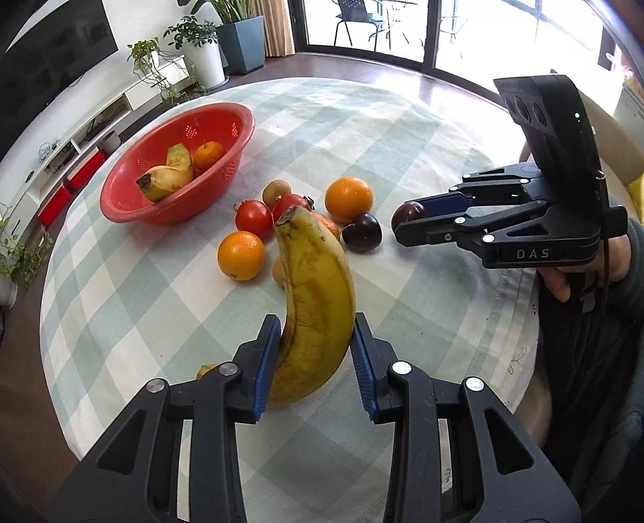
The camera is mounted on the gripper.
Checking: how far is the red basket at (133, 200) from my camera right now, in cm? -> 23.6 centimetres
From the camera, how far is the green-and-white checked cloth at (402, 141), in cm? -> 26.8 centimetres
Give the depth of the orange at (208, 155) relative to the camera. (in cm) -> 24.8 centimetres
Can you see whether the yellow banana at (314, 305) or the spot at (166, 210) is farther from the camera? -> the spot at (166, 210)
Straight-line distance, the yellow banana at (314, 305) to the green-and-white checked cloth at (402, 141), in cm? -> 26.0 centimetres
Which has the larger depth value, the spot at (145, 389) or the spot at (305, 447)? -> the spot at (305, 447)
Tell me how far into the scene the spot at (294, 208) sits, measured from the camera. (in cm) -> 9.4 centimetres
